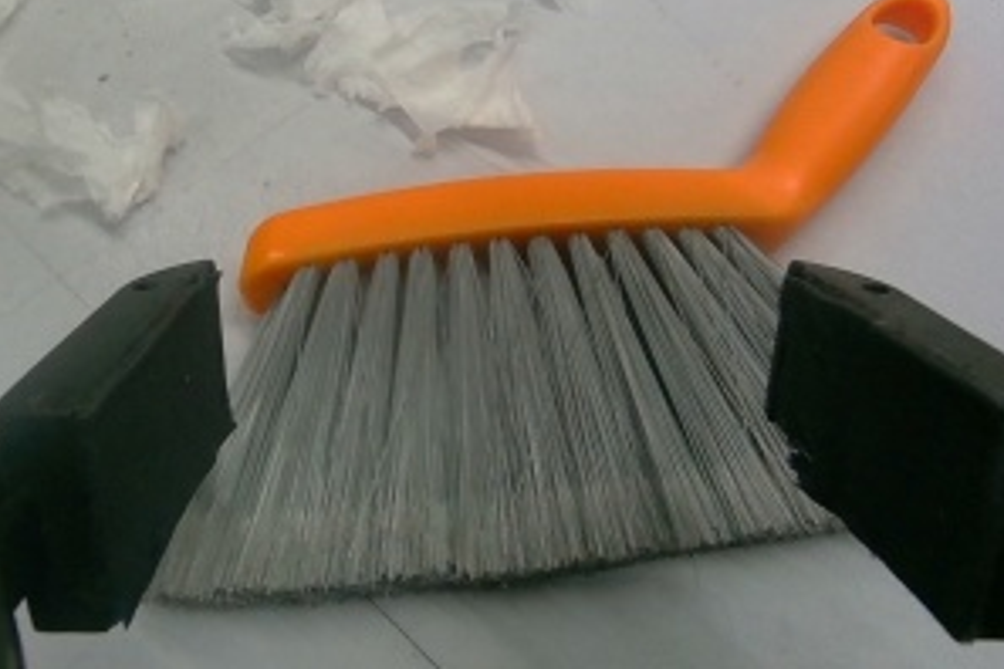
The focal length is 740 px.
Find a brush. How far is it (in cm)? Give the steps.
Position in the image: (498, 386)
Edges: (506, 175), (644, 556)
Size in pixels = √((644 − 506)² + (556 − 175)²) = 405 px
Actual size ≈ 7.7 cm
Distance from the camera = focal length × actual size ÷ size in pixels = 740 × 7.7 ÷ 405 = 14.1 cm
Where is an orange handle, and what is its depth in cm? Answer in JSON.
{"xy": [846, 99], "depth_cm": 17.6}
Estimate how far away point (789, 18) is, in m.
0.218
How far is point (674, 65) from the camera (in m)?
0.204
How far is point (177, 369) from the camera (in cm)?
8.1
